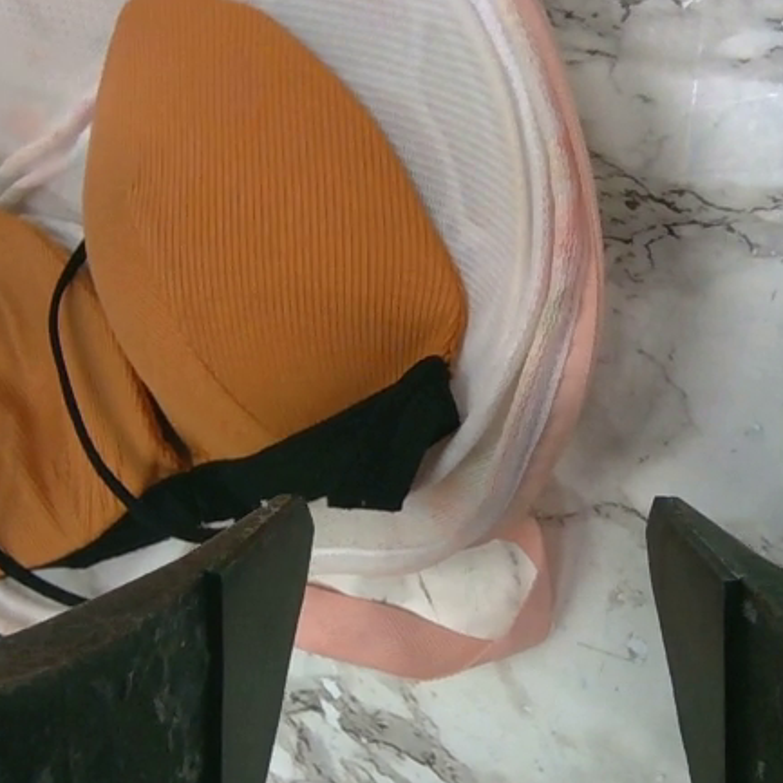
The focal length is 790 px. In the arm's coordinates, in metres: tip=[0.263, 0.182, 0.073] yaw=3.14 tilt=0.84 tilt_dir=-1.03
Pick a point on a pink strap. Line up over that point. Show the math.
Pink strap: at (362, 633)
Spot straight below the gripper: (549, 473)
Error right in the picture ≈ -0.080 m
Error up in the picture ≈ -0.069 m
Picture right, in the arm's axes = (cos(yaw), sin(yaw)) = (cos(3.14), sin(3.14)) = (-1.000, 0.002)
Picture up, in the arm's axes = (-sin(yaw), cos(yaw)) = (-0.002, -1.000)
Move = error right · picture right + error up · picture up = -0.080 · (-1.000, 0.002) + (-0.069) · (-0.002, -1.000) = (0.080, 0.069) m
Goal = tip + move = (0.263, 0.182) + (0.080, 0.069) = (0.343, 0.251) m
Distance to move = √(0.080² + 0.069²) = 0.106 m
Already lined up (within 0.02 m)? 0.106 ≥ 0.02, so no
